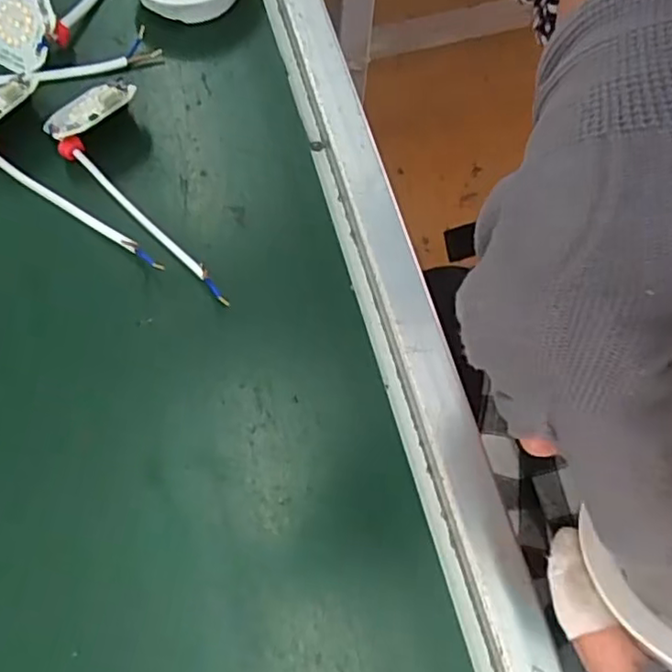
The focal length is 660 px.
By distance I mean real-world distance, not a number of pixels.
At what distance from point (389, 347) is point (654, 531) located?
0.181 meters

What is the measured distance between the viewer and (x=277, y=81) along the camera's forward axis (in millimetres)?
361

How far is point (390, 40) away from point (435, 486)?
3.490 feet

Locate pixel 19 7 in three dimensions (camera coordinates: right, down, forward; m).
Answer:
(-0.170, -0.176, 0.343)

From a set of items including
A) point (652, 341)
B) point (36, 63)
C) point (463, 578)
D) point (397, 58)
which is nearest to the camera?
point (652, 341)

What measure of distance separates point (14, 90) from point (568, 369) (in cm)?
30.3

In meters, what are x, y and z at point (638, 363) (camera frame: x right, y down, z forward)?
(0.059, 0.005, 0.131)

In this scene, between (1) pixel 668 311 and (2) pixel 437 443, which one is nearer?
(1) pixel 668 311

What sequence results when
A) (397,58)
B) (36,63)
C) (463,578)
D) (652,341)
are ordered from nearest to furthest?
(652,341) < (463,578) < (36,63) < (397,58)

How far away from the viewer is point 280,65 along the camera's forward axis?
1.193 feet

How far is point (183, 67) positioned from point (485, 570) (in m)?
0.296

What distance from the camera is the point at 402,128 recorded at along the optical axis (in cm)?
122.0

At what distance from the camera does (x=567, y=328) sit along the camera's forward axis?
13.2 cm

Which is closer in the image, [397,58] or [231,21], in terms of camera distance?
[231,21]

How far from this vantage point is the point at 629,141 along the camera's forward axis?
13.9cm

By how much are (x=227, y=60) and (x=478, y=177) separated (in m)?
0.945

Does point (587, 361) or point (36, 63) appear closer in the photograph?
point (587, 361)

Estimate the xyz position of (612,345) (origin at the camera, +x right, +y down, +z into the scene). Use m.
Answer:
(0.054, 0.002, 0.131)

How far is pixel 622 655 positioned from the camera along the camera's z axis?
0.170 m

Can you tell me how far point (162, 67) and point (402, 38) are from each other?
0.925m

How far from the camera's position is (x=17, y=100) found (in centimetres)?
32.0

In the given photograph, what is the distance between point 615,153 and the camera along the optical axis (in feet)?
0.455

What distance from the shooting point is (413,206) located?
1.200m
